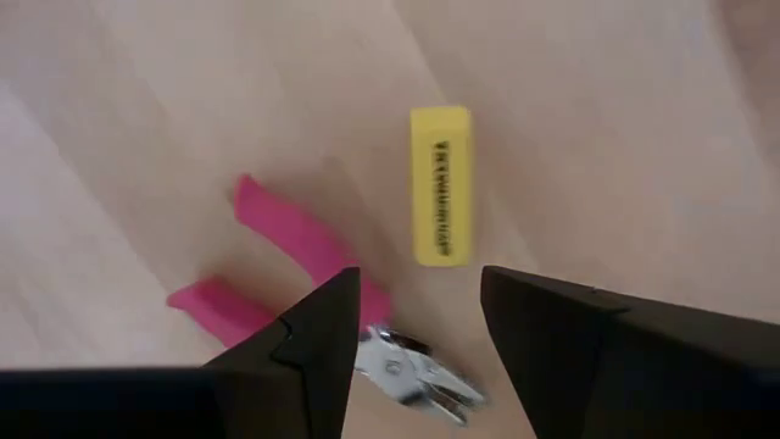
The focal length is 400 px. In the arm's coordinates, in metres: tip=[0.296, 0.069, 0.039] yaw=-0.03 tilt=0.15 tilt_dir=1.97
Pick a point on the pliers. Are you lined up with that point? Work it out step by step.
Pliers: at (394, 360)
Where the gripper would land: (424, 236)
Offset right in the picture ≈ -0.012 m
Offset up in the picture ≈ -0.047 m
Picture right, in the arm's axes = (cos(yaw), sin(yaw)) = (cos(-0.03), sin(-0.03)) = (1.000, -0.030)
Picture up, in the arm's axes = (-sin(yaw), cos(yaw)) = (0.030, 1.000)
Move = offset right · picture right + offset up · picture up = -0.012 · (1.000, -0.030) + (-0.047) · (0.030, 1.000) = (-0.013, -0.047) m
Goal = tip + move = (0.296, 0.069) + (-0.013, -0.047) = (0.283, 0.022) m
Length of the move = √((-0.013)² + (-0.047)²) = 0.049 m
Lined up (within 0.02 m)? 0.049 ≥ 0.02, so no
